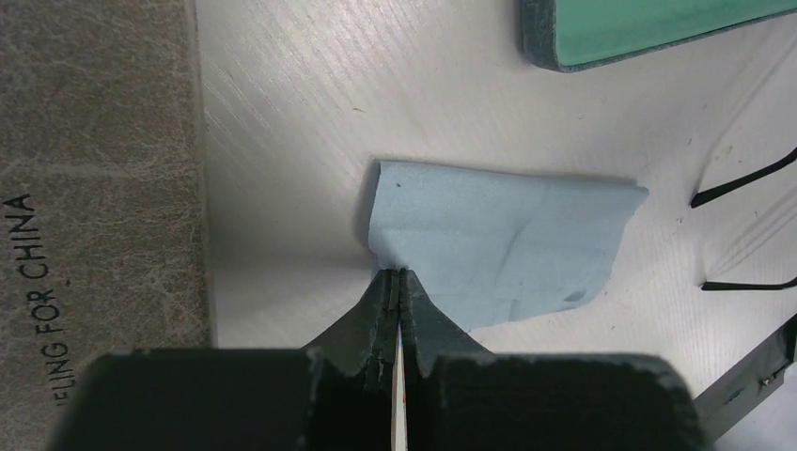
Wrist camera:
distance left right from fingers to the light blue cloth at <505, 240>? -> 4.4 cm to the right, approximately.
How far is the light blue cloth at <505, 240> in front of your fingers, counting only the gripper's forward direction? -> I'd say 2.7 cm.
